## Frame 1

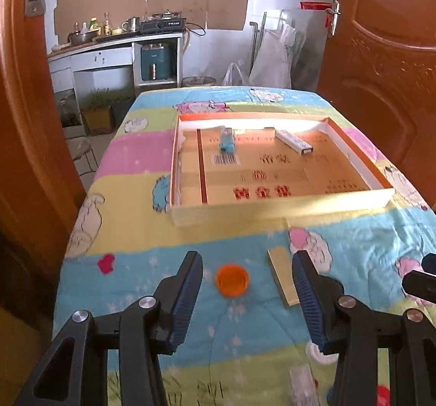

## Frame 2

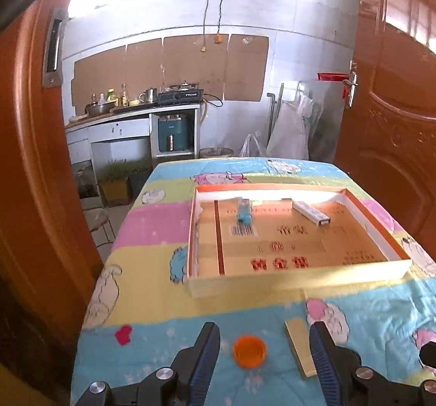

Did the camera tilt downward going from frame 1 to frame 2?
no

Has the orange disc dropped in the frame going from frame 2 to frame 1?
no

